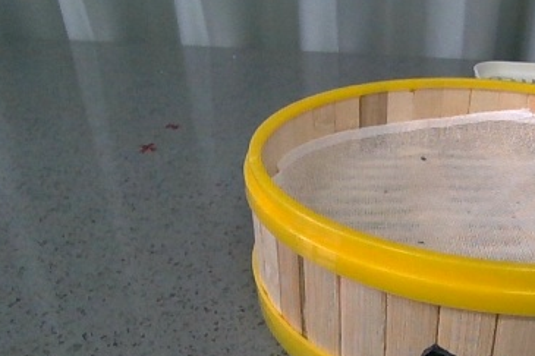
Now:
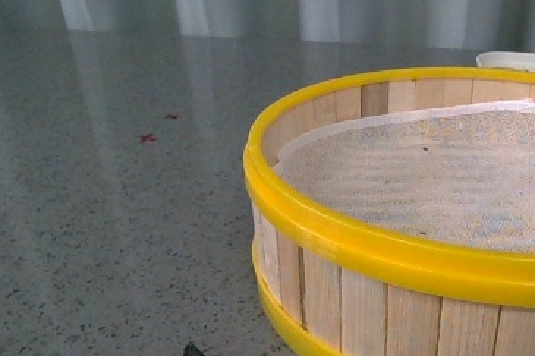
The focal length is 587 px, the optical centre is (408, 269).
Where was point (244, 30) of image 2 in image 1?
[243, 39]
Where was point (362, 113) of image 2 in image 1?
[361, 123]
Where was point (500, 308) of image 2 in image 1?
[497, 316]
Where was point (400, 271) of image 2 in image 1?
[399, 281]
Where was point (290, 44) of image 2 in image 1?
[290, 54]
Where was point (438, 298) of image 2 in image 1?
[436, 306]
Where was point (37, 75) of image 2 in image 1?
[38, 85]
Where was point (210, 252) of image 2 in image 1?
[210, 261]
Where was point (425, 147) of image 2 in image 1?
[423, 157]
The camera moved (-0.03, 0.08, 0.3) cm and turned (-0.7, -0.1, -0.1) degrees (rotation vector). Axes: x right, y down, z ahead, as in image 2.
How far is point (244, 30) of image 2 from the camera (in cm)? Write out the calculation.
In image 1: (243, 39)
Lens distortion: small
Without the rotation = (243, 39) rotated by (0.7, 0.1, 0.1) degrees = (244, 31)
Disparity in y = 31 - 30 = 1 px, too small to triangulate
Depth by eye ≈ 71.7 cm
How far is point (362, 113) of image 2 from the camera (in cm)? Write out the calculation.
In image 1: (361, 123)
Lens distortion: small
Without the rotation = (361, 123) rotated by (0.7, 0.1, 0.1) degrees = (362, 115)
Disparity in y = 115 - 113 = 2 px, too small to triangulate
Depth by eye ≈ 33.3 cm
